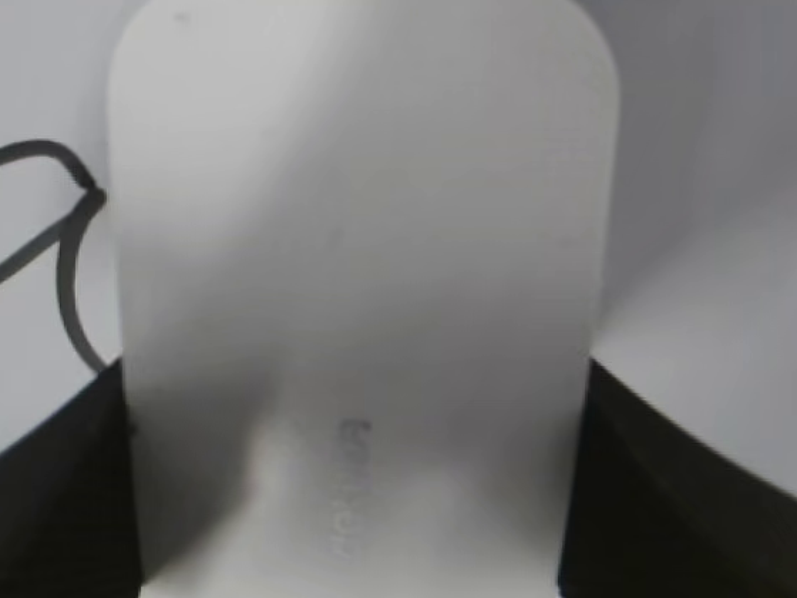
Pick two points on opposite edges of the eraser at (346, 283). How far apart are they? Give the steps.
True span: about 6.1 cm
Opposite edges: (118, 283), (601, 283)
Span in pixels = 601 - 118 = 483 px
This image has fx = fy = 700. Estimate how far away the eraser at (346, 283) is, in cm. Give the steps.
Distance from the camera = focal length * true span / span in pixels = 700 * 6.1 / 483 = 8.8 cm
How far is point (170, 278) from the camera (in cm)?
8.8
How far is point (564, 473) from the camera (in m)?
0.096
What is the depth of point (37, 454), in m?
0.080
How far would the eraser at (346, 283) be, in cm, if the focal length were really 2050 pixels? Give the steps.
Distance from the camera = focal length * true span / span in pixels = 2050 * 6.1 / 483 = 25.9 cm
